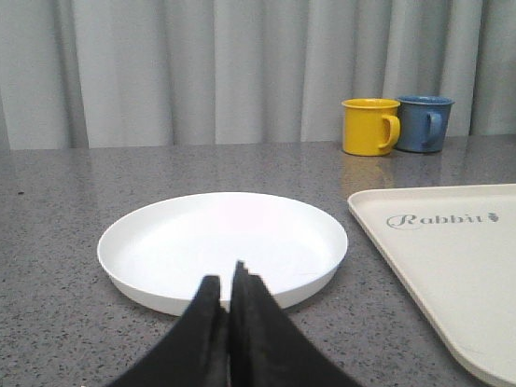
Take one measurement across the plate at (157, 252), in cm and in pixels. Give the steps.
Physical size ≈ 17.6 cm
Opposite edges: (99, 260), (346, 243)
Size in the image = √((346 - 99)² + (260 - 243)²) = 248 px
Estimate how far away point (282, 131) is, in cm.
72.9
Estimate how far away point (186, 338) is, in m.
0.086
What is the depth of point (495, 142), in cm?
68.8
